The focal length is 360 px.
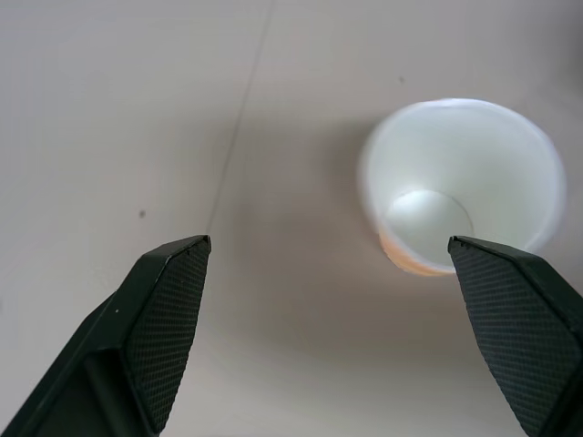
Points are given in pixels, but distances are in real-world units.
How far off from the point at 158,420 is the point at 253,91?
24.9cm

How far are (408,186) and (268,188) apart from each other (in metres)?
0.09

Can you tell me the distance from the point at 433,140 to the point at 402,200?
0.06 m

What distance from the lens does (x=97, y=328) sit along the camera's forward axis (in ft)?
0.20

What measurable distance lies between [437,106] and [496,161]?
0.132ft

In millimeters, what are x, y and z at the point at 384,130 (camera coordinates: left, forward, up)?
(-44, 167, 42)

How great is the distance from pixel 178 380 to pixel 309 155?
7.63 inches

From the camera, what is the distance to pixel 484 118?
0.522ft

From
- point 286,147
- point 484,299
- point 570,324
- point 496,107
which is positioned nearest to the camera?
point 570,324

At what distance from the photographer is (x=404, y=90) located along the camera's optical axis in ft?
0.81

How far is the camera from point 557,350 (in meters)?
0.06

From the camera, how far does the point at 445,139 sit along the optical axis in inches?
6.86

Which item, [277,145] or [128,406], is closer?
[128,406]

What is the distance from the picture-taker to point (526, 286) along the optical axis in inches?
2.77

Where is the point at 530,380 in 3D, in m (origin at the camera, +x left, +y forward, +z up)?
(-0.046, 0.069, -0.031)

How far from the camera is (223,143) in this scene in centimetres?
27.0

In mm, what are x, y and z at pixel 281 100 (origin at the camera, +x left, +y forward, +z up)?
(8, 268, 90)

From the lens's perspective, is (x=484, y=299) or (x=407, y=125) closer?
(x=484, y=299)

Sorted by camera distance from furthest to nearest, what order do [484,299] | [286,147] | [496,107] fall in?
[286,147] → [496,107] → [484,299]

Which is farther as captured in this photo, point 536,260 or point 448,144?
point 448,144

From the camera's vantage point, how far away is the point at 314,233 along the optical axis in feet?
0.76

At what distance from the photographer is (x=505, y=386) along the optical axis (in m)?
0.08
